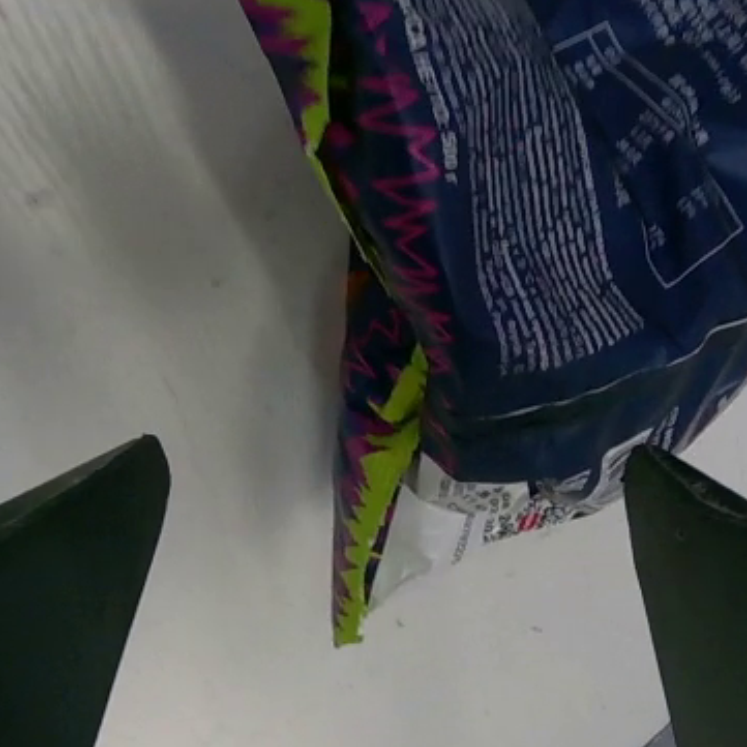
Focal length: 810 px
Right now, the blue snack bag at (580, 125) is 0.08 metres from the gripper tips.
